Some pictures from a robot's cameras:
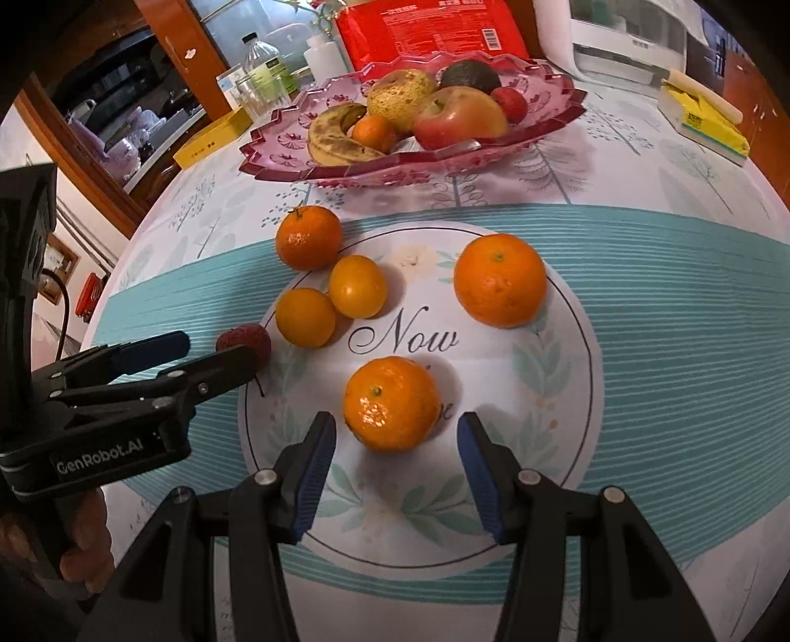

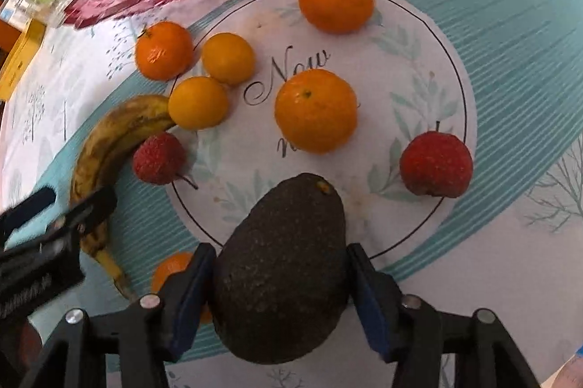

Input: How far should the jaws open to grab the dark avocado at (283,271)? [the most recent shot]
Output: 5.2 centimetres
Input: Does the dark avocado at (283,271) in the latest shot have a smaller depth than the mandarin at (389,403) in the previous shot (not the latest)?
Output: Yes
